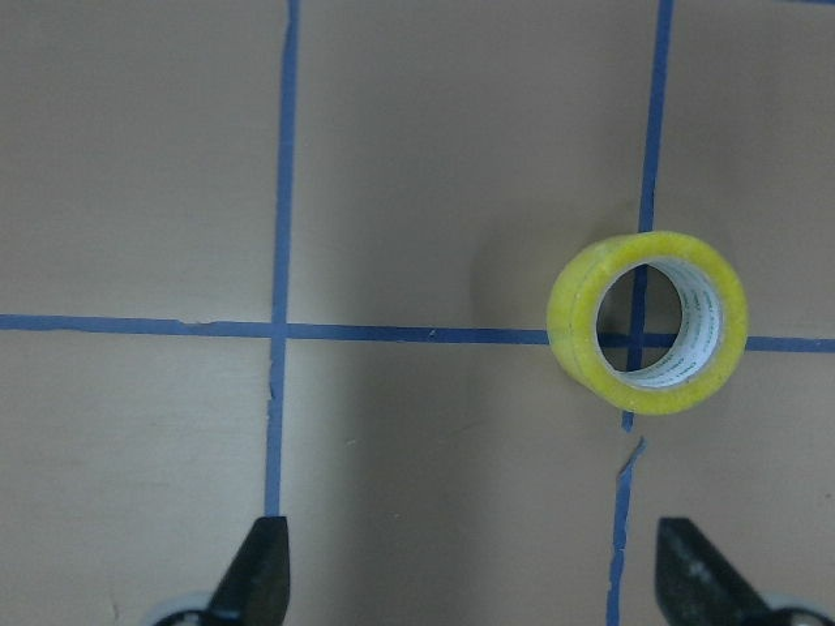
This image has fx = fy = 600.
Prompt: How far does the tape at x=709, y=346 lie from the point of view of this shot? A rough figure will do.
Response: 0.37 metres

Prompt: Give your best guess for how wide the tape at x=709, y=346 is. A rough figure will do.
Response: 0.12 metres

